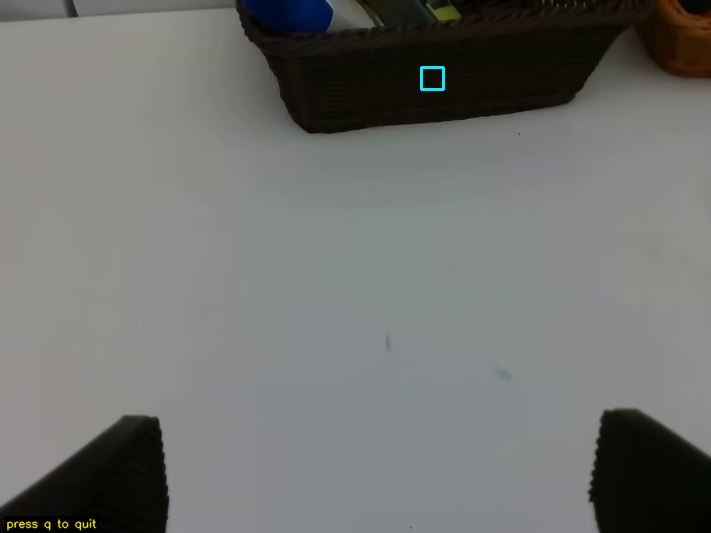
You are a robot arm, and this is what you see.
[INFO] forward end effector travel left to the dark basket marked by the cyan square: 417 millimeters
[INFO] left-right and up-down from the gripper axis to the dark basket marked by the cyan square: 52 millimeters right, 10 millimeters up
